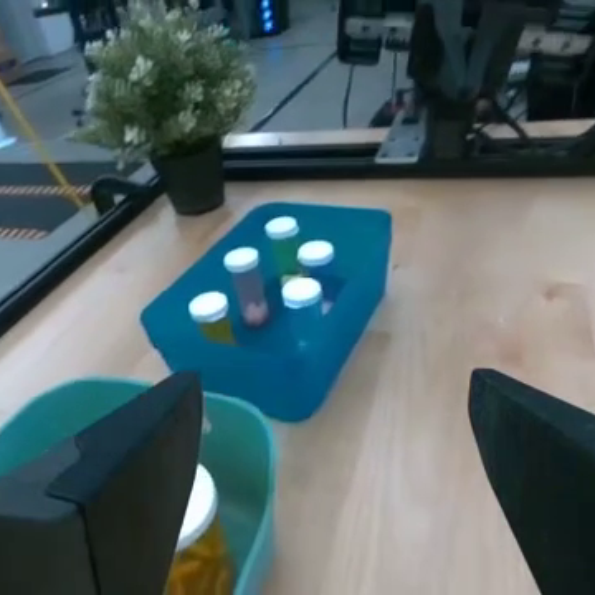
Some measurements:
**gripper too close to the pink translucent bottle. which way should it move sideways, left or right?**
right

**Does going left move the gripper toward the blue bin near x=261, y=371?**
yes

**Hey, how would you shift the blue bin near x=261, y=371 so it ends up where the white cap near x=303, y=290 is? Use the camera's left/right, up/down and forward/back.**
right 2.6 centimetres, up 4.9 centimetres, forward 4.1 centimetres

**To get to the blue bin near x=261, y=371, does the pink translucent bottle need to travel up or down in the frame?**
down

